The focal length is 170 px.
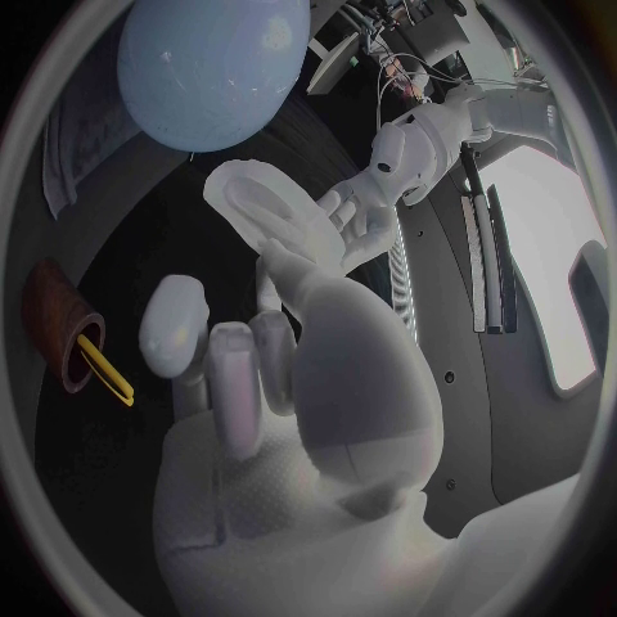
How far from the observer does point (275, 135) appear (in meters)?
1.08

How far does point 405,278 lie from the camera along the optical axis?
1.73 m

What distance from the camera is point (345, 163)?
186.9cm

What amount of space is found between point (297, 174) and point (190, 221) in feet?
2.80

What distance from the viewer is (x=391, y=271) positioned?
188.4 cm

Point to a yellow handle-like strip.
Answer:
(106, 370)

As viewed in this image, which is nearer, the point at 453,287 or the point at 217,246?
the point at 217,246

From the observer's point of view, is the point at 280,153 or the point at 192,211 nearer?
the point at 192,211

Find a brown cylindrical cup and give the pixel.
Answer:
(58, 328)

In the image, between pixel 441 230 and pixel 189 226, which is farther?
pixel 441 230

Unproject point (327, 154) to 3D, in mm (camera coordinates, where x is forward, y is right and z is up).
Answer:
(1566, 253, 1314)

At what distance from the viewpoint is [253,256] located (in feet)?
2.33

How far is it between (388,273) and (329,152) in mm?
1313

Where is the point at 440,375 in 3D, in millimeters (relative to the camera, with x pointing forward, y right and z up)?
(1099, 1101, -436)

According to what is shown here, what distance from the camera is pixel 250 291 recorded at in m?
0.67

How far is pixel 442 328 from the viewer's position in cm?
121.5

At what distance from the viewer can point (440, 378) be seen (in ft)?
3.58

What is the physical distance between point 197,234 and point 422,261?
201.8cm

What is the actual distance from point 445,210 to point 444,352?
1409 millimetres
